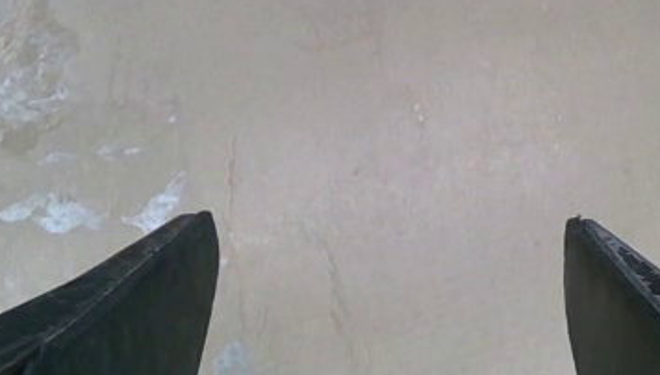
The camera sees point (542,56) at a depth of 0.390 metres.
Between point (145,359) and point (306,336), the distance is 0.243 metres.
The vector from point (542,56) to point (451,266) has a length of 0.115 metres.
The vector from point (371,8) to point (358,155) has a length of 0.071 metres.
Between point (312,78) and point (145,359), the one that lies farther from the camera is point (312,78).
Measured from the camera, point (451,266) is 0.370 metres away.
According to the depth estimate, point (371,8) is 0.376 metres from the camera.
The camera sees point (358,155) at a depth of 0.368 metres.
